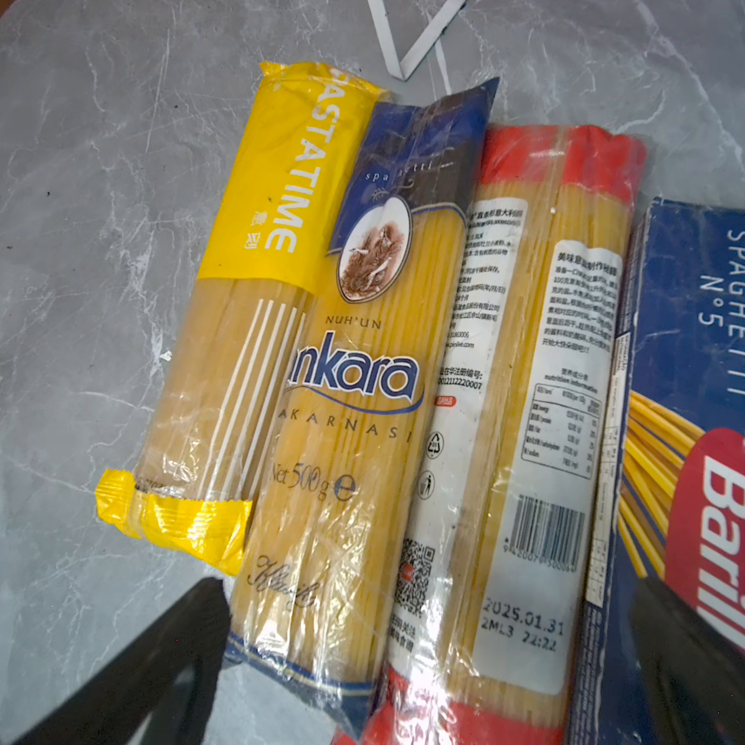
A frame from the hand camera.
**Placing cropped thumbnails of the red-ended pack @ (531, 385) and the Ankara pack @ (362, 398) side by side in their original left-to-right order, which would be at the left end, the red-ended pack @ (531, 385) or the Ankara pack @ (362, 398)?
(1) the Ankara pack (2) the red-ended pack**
1

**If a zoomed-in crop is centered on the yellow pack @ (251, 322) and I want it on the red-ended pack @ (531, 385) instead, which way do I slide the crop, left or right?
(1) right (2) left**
1

